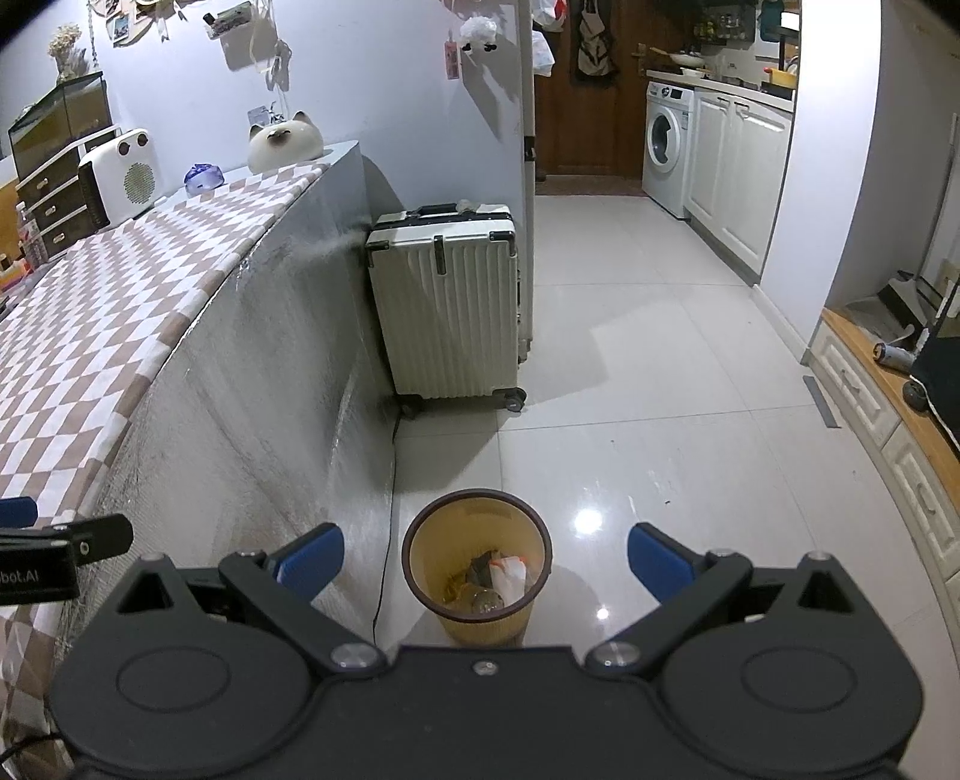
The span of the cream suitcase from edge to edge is 0.34 m.
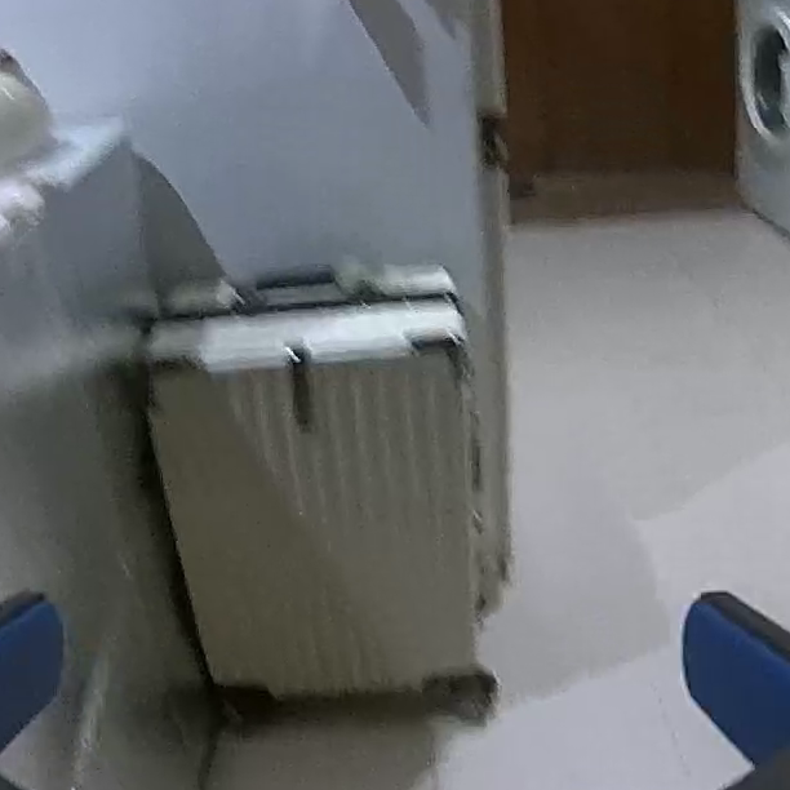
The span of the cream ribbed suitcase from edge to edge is 0.34 m.
